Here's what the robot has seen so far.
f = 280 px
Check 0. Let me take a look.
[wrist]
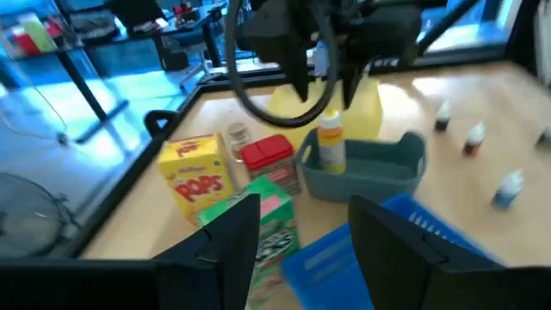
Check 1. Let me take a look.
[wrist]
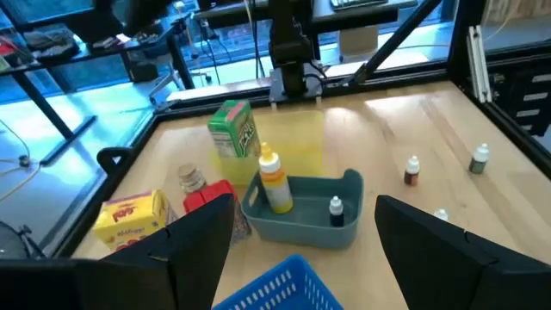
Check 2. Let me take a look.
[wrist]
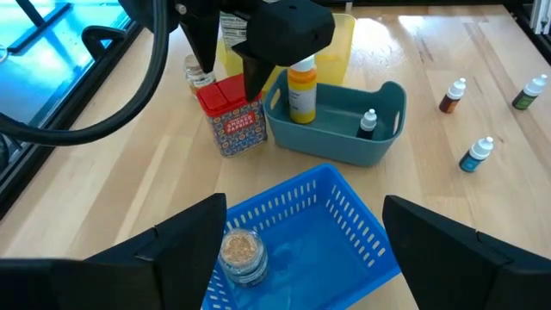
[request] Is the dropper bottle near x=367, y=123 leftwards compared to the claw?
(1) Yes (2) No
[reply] (2)
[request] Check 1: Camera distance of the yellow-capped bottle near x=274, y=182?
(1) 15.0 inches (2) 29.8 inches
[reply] (1)
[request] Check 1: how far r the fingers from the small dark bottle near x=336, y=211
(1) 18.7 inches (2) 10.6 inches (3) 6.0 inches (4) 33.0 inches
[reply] (2)
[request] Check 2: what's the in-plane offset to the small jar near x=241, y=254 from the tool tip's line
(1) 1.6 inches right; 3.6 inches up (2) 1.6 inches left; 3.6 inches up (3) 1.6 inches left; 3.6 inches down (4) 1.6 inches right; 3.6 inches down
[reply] (3)
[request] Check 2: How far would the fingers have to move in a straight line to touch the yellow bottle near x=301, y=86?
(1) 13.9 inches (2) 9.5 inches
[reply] (2)
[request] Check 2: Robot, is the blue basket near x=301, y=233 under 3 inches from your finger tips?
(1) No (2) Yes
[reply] (1)
